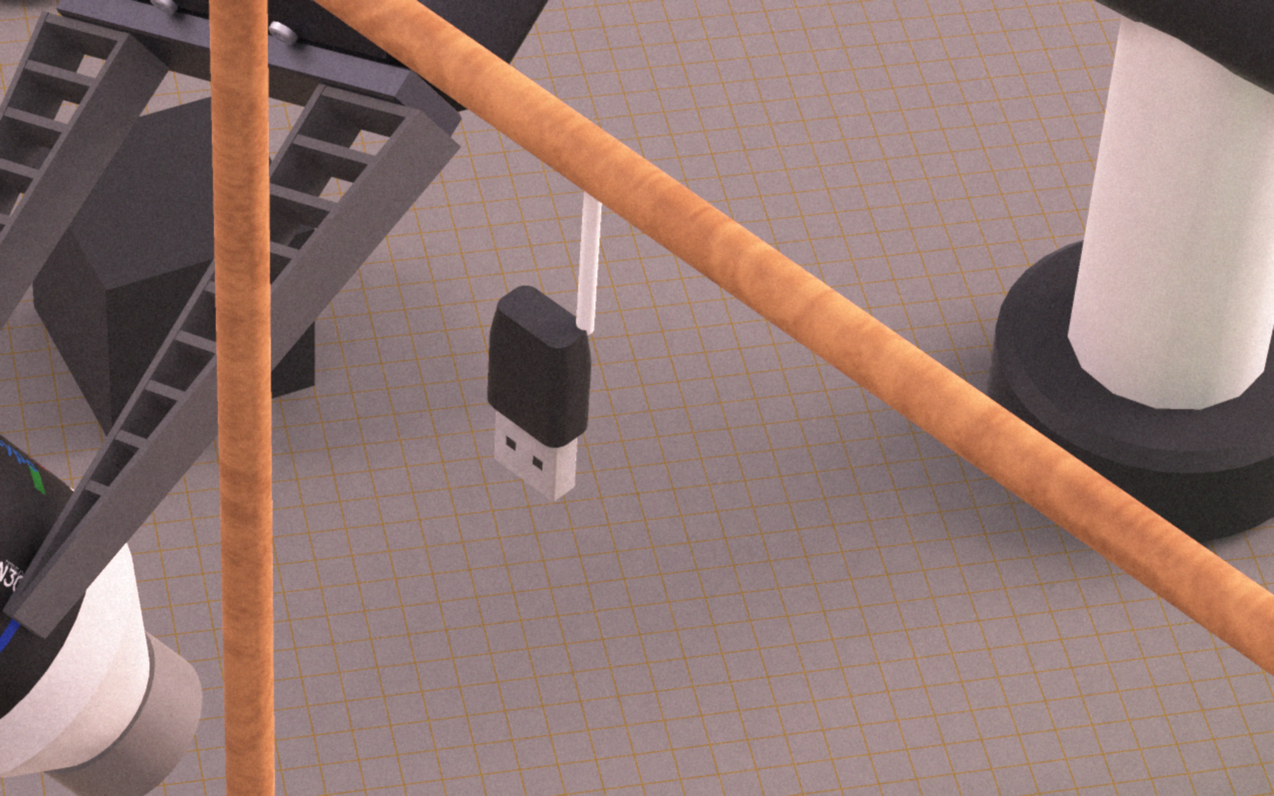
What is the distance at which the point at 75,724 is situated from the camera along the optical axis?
2.458ft

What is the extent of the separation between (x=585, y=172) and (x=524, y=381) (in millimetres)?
42

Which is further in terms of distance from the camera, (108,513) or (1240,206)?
(1240,206)

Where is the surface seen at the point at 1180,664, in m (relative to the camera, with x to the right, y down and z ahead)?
(0.141, 0.069, 1.169)

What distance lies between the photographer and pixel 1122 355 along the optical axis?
3.864ft

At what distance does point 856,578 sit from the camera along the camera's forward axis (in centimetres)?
118.5

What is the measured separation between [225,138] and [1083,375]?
0.57m

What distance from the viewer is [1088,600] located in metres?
1.18

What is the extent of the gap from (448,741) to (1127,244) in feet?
0.70

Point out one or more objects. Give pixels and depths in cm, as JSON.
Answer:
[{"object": "plug", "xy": [538, 389], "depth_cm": 62.2}]

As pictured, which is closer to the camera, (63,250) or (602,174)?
(602,174)

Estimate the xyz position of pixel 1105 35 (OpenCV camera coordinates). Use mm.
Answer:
(139, -108, 1343)

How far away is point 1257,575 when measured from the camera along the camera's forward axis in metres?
1.19

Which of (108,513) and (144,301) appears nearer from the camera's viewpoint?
(108,513)

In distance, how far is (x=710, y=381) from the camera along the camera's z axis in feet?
4.04

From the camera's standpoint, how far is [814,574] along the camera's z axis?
118.5 cm

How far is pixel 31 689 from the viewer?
0.74 meters

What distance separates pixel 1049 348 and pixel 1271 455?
6.5cm
